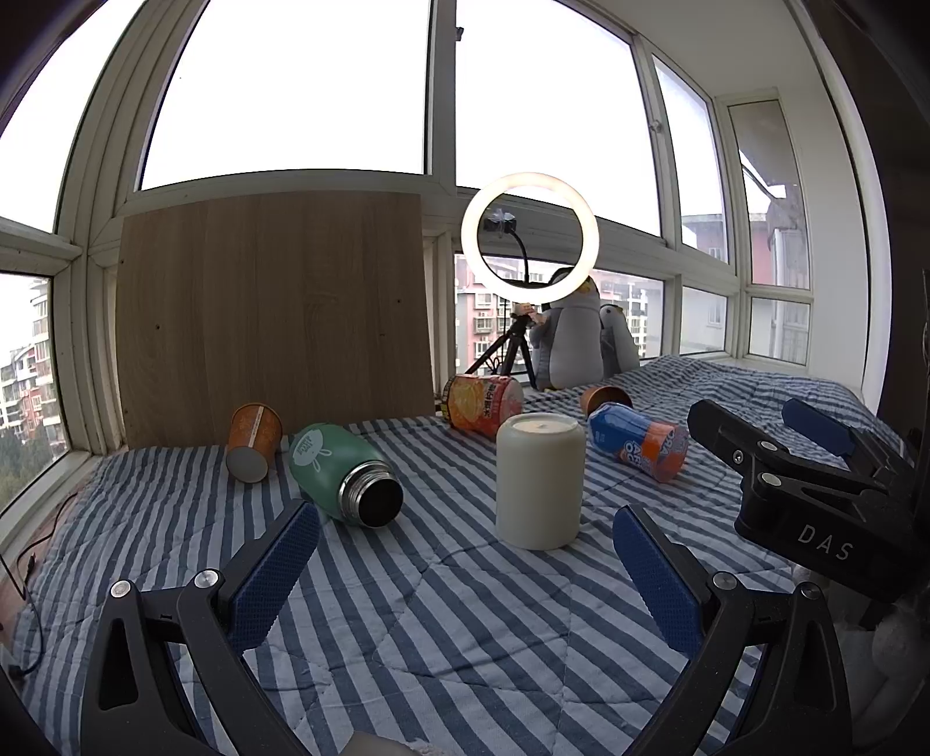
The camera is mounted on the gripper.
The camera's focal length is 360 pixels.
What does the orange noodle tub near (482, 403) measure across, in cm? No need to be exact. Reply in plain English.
In reality, the orange noodle tub near (482, 403) is 11 centimeters wide.
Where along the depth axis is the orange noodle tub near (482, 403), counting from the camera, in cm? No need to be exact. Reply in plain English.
The camera sees the orange noodle tub near (482, 403) at a depth of 49 centimeters.
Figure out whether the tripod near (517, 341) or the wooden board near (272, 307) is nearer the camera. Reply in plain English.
Of the two, the wooden board near (272, 307) and the tripod near (517, 341), the one nearest the camera is the wooden board.
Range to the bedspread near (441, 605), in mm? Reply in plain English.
The depth of the bedspread near (441, 605) is 207 millimeters.
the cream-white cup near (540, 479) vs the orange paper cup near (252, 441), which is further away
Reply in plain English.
Comparing the orange paper cup near (252, 441) and the cream-white cup near (540, 479), the more distant object is the orange paper cup.
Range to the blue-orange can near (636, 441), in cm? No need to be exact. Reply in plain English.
In camera coordinates, the blue-orange can near (636, 441) has a depth of 37 centimeters.
